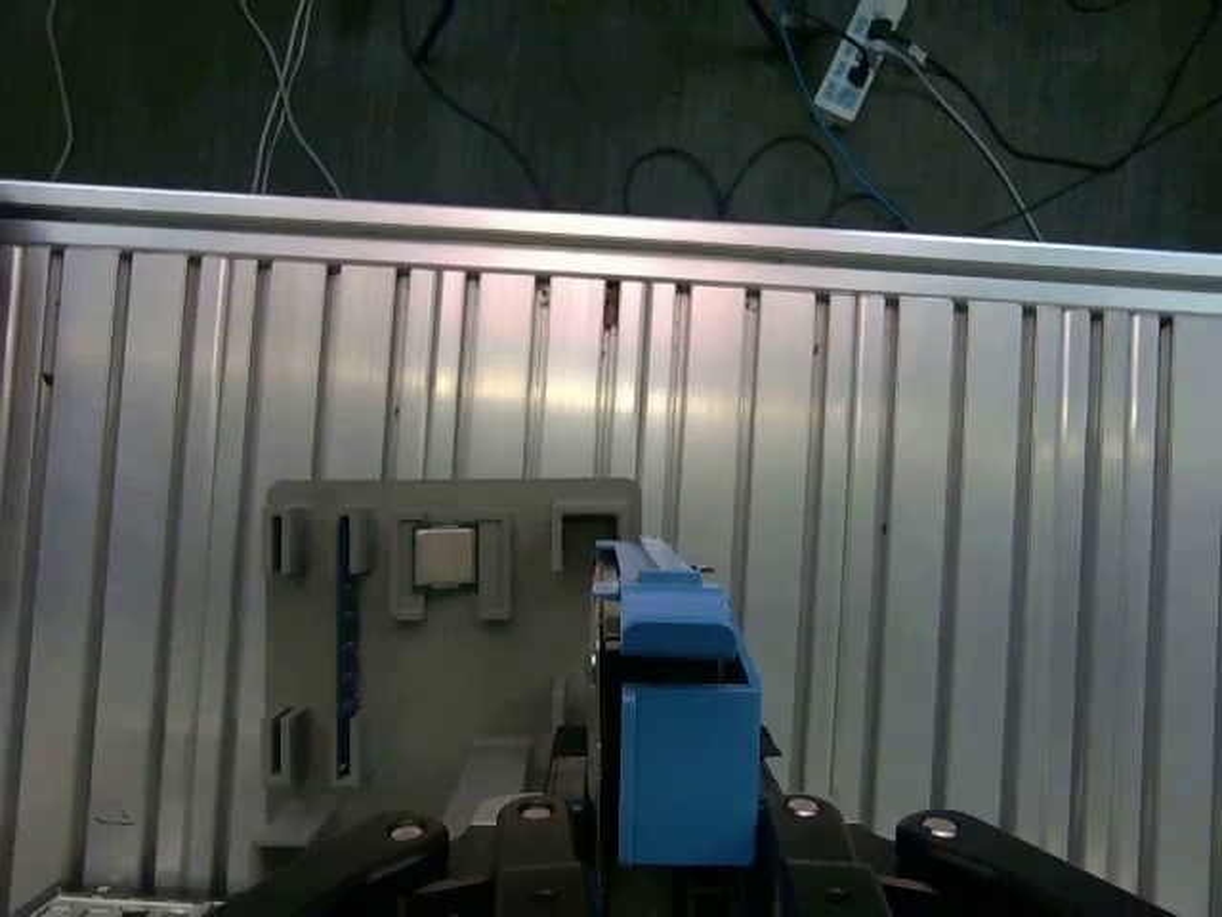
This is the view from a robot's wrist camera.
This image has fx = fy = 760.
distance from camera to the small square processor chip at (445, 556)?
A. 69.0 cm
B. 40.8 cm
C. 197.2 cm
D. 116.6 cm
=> B
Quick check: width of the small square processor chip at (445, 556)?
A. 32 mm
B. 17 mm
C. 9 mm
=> A
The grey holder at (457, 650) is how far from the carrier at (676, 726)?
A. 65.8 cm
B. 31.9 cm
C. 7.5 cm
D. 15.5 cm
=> B
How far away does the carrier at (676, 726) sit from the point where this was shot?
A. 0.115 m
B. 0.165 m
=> A
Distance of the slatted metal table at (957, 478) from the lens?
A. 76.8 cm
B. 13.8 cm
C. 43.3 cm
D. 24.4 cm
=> C
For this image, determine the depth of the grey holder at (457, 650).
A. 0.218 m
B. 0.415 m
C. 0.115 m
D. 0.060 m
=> B
